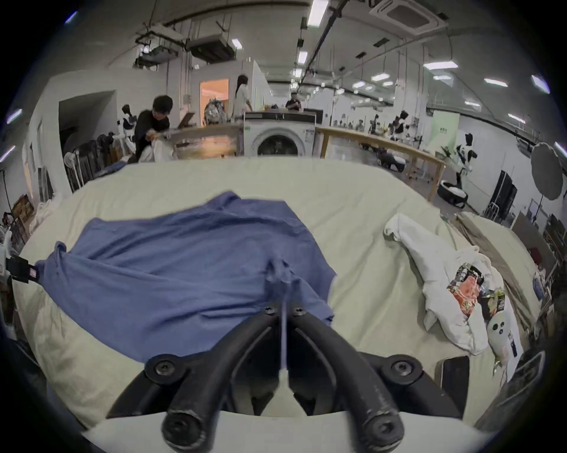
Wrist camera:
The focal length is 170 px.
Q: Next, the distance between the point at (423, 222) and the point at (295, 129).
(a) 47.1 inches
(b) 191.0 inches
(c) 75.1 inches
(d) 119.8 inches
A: (a)
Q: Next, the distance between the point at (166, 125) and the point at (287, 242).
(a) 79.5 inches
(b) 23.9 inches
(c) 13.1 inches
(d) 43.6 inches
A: (a)
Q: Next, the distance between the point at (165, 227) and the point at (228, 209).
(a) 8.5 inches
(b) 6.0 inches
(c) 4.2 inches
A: (b)
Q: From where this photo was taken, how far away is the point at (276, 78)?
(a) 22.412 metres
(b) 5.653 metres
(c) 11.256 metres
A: (b)
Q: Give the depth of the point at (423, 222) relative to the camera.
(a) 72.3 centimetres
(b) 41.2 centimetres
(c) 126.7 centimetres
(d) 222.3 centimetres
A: (b)
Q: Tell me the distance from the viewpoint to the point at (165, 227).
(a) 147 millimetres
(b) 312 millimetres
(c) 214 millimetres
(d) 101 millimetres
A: (b)
